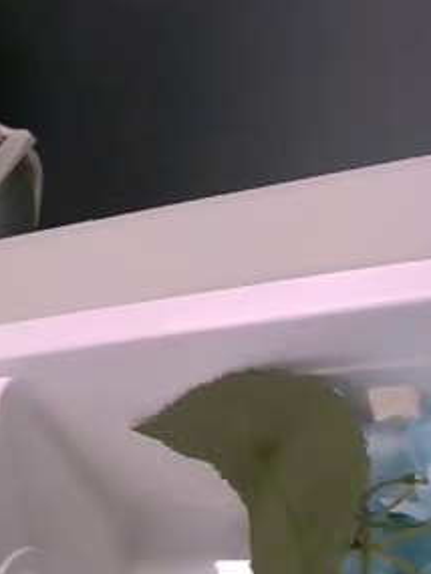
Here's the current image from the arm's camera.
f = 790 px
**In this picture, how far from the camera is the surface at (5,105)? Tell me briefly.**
1.89 m or so.

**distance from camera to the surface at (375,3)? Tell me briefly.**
Around 1.63 m.

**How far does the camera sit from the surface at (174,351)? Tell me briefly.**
0.25 m from the camera.

